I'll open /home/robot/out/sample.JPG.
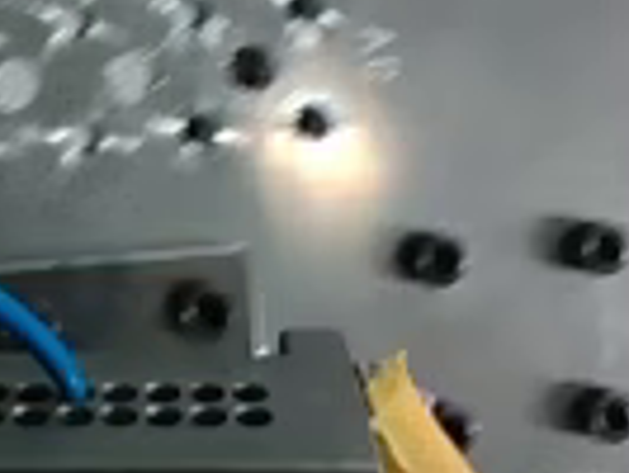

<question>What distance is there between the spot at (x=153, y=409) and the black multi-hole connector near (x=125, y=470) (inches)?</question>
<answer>Around 0.3 inches.</answer>
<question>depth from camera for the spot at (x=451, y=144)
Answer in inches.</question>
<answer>10.0 inches or so.</answer>
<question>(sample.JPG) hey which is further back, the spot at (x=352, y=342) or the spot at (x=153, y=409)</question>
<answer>Farther: the spot at (x=352, y=342)</answer>
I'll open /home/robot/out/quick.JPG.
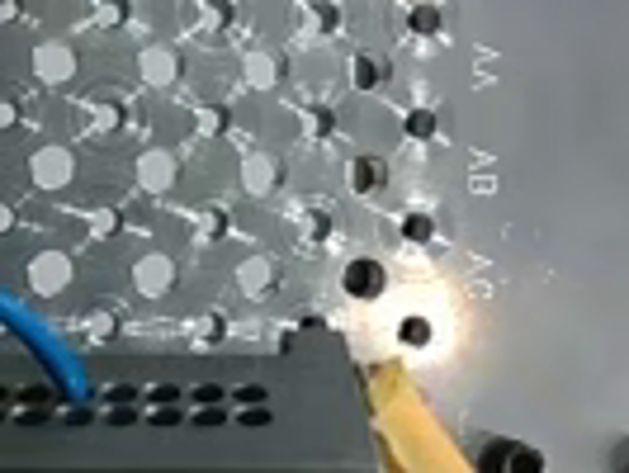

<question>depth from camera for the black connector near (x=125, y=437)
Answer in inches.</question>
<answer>That's 4.2 inches.</answer>
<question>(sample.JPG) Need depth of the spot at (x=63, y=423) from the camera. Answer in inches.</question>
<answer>Roughly 4.4 inches from the viewpoint.</answer>
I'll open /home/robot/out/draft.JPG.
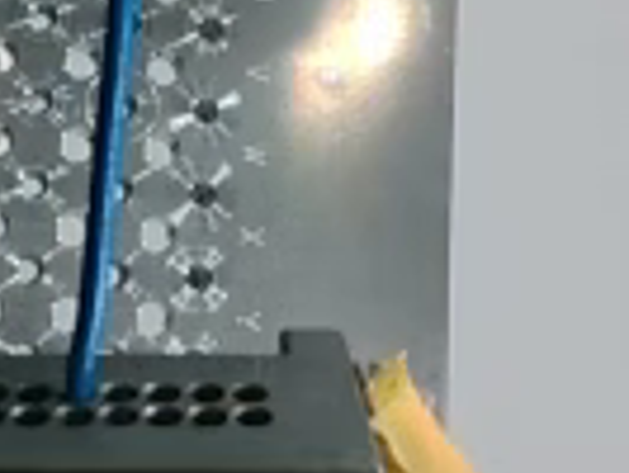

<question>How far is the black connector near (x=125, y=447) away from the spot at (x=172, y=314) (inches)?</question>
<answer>About 8.8 inches.</answer>
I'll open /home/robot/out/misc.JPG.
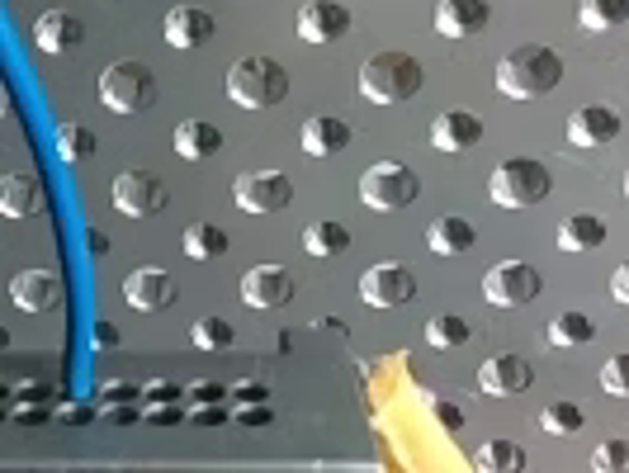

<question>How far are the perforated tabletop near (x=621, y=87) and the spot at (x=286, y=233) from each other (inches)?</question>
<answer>Close to 2.2 inches.</answer>
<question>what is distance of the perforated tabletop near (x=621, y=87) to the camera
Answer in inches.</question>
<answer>About 8.8 inches from the camera.</answer>
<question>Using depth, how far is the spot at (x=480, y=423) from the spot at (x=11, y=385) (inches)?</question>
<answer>Somewhere around 6.1 inches.</answer>
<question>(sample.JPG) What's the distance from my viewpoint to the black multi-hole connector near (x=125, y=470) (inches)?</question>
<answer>I'd estimate 4.2 inches.</answer>
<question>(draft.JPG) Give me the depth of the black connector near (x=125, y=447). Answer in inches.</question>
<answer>Approximately 4.3 inches.</answer>
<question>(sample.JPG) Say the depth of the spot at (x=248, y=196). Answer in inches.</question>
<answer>About 9.6 inches.</answer>
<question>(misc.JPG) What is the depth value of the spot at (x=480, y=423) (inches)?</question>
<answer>The spot at (x=480, y=423) sits about 10.3 inches away.</answer>
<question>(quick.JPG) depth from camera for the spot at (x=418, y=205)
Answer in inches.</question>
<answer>About 11.0 inches.</answer>
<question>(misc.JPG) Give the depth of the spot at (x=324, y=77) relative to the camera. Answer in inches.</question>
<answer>8.7 inches or so.</answer>
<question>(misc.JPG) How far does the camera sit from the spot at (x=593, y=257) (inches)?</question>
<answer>I'd say 9.5 inches.</answer>
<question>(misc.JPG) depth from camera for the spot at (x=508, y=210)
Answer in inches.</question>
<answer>I'd say 9.3 inches.</answer>
